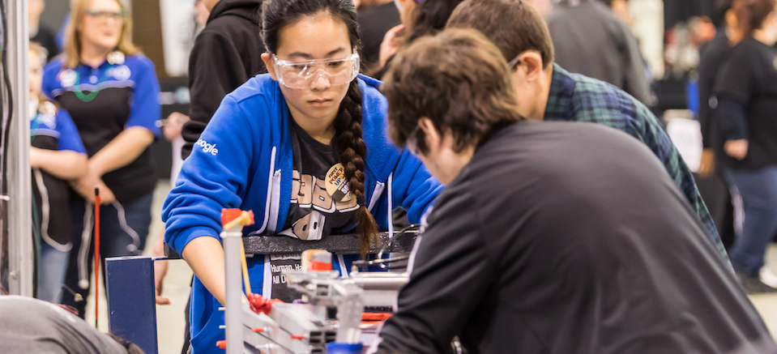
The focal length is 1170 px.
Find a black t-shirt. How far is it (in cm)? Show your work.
Location: (309, 205)
Endpoints: (292, 299), (320, 142)
Size in the image = √((320 - 292)² + (299 - 142)²) = 159 px
True size ≈ 30.7 cm
Depth = focal length × true size / size in the image = 1170 × 30.7 / 159 = 225.9 cm
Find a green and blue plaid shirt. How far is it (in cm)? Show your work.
Location: (625, 121)
Endpoints: (554, 69), (726, 257)
Size in the image = √((726 - 554)² + (257 - 69)²) = 255 px
True size ≈ 47.3 cm
Depth = focal length × true size / size in the image = 1170 × 47.3 / 255 = 217.0 cm
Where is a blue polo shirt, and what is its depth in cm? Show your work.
Location: (111, 113)
Endpoints: (83, 64), (150, 192)
Size in the image = √((150 - 83)² + (192 - 64)²) = 144 px
True size ≈ 47.3 cm
Depth = focal length × true size / size in the image = 1170 × 47.3 / 144 = 384.3 cm
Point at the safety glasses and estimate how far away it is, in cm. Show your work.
Location: (316, 71)
Endpoints: (275, 74), (358, 69)
Size in the image = √((358 - 275)² + (74 - 69)²) = 83 px
True size ≈ 15.4 cm
Depth = focal length × true size / size in the image = 1170 × 15.4 / 83 = 217.1 cm
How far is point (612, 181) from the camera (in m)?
1.712
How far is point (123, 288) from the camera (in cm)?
217.1
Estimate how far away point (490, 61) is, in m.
1.763
